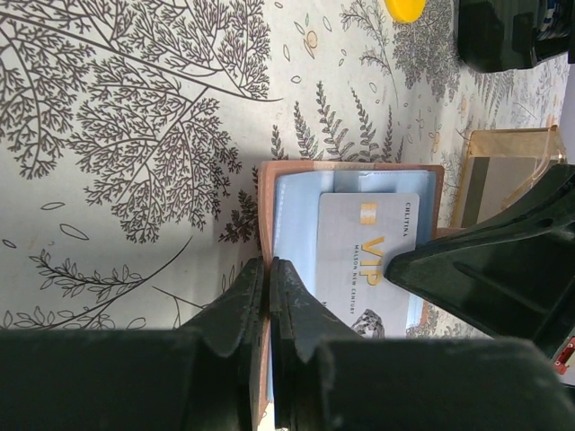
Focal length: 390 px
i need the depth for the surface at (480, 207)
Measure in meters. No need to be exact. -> 0.34 m
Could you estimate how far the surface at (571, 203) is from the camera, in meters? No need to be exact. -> 0.19 m
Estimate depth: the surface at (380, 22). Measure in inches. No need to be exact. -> 9 in
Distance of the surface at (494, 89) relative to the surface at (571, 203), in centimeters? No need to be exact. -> 24 cm
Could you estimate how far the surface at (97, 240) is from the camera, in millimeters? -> 115 mm
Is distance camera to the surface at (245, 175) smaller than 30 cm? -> Yes
